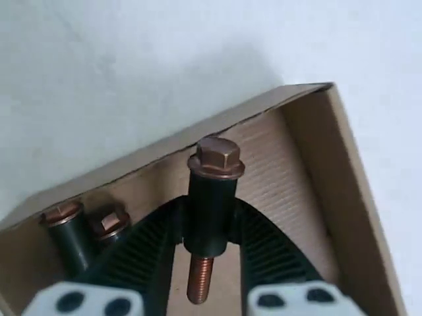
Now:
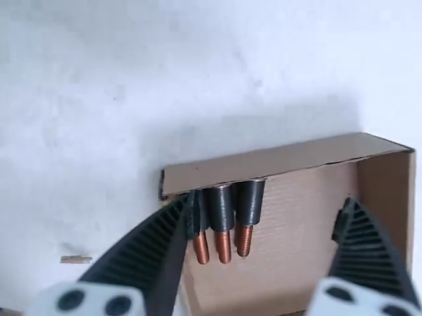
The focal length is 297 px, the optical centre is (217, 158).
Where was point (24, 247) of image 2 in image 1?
out of view
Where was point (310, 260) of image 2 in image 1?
hidden
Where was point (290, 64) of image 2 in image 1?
[128, 12]
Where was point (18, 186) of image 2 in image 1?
out of view
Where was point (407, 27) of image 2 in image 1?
out of view
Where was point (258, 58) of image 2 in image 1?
[82, 18]
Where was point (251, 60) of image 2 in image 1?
[75, 24]
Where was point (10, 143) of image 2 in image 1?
out of view
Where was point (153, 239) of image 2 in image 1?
on the gripper
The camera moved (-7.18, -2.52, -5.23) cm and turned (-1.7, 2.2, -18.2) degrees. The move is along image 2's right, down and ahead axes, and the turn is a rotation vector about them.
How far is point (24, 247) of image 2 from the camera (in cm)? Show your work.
In image 1: out of view, so can't triangulate
Depth ≈ 21.5 cm
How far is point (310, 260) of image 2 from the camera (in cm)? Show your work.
In image 1: hidden, so can't triangulate
Depth ≈ 24.2 cm
